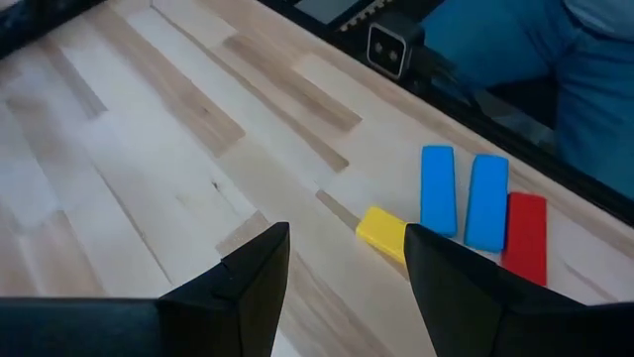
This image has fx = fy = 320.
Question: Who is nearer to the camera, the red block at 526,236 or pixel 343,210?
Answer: Going with the red block at 526,236.

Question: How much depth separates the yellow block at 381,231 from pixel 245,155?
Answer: Approximately 2.7 inches.

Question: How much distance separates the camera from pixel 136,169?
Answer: About 12.4 inches.

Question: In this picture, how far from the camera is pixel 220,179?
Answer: Maybe 11.7 inches.

